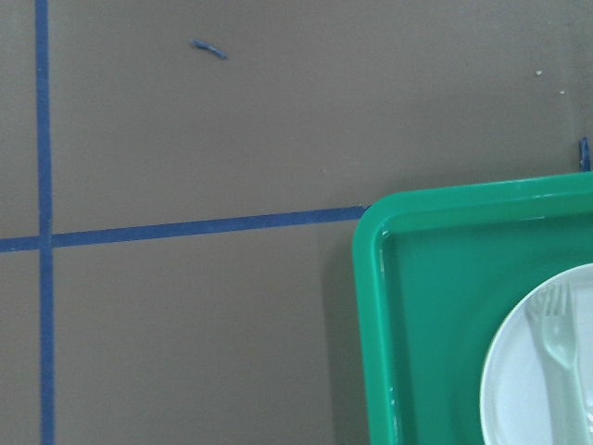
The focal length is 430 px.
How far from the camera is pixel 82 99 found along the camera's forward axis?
1.075ft

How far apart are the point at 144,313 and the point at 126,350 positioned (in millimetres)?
29

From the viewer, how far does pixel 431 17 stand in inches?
13.13

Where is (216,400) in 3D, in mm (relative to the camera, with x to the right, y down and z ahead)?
(-57, 124, 305)

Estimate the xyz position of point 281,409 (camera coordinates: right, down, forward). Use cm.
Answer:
(-1.1, 13.0, 30.4)

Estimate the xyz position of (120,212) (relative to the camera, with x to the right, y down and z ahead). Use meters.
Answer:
(-0.130, -0.009, 0.319)

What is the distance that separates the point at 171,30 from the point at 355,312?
0.840 feet

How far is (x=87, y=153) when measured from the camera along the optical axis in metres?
0.323

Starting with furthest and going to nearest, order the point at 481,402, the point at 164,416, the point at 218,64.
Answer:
the point at 218,64, the point at 164,416, the point at 481,402

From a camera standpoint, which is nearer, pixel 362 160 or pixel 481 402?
pixel 481 402

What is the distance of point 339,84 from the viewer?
32.8cm

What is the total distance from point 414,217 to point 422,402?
13.0 centimetres

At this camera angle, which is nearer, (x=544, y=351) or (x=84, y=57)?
(x=544, y=351)

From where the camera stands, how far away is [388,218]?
285mm

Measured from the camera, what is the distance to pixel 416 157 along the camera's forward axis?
0.322m

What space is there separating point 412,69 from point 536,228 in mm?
149

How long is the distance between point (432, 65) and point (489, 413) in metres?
0.253

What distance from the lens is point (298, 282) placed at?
31.3 cm

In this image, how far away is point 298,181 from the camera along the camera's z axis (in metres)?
0.321

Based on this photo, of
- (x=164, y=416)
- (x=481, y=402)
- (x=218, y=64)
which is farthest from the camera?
(x=218, y=64)

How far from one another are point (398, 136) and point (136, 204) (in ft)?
0.662

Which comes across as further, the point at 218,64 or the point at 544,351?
the point at 218,64

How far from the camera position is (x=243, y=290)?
0.313 metres
